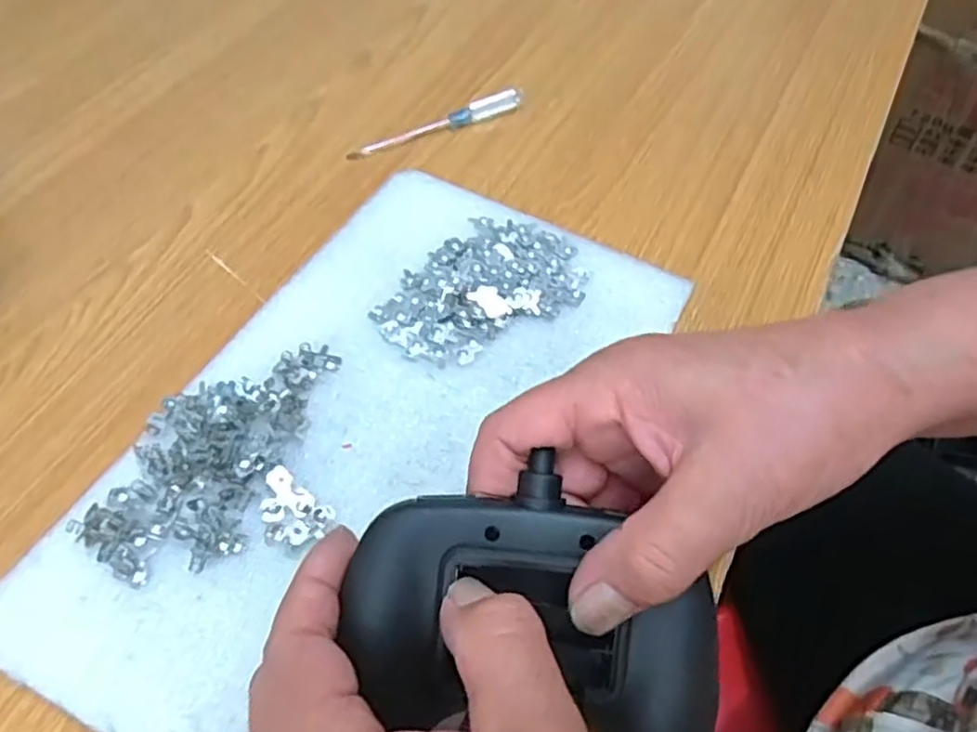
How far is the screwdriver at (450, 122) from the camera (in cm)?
46.1
